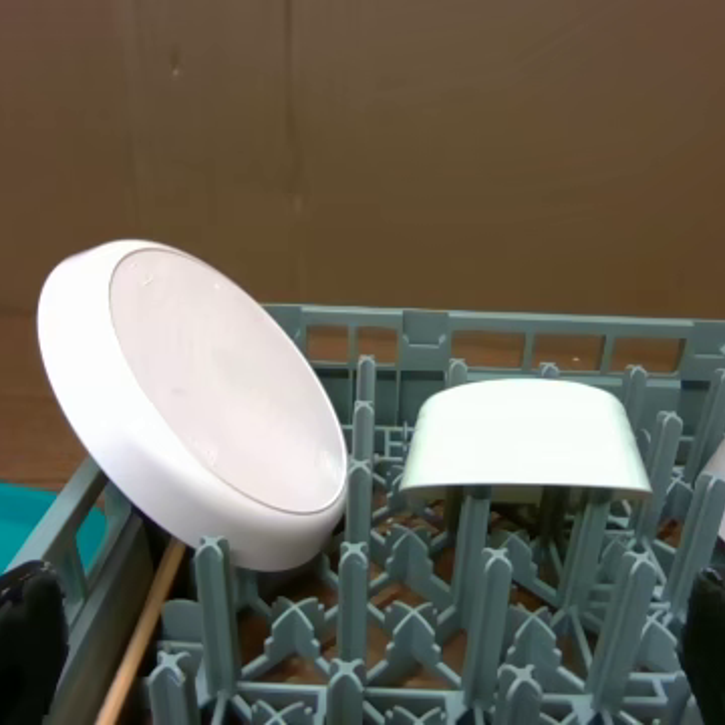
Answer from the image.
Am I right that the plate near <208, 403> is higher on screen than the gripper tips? Yes.
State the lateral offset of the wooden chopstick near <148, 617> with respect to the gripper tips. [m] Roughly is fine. My estimate is 0.10 m to the left.
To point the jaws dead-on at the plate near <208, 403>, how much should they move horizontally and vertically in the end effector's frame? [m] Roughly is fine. You'd move 0.07 m to the left and 0.07 m down.
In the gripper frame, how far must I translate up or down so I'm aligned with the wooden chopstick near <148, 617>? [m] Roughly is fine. Shift 0.15 m down.
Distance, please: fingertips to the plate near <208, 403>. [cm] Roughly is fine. Roughly 21 cm.
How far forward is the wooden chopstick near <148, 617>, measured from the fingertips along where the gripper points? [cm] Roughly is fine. Close to 14 cm.
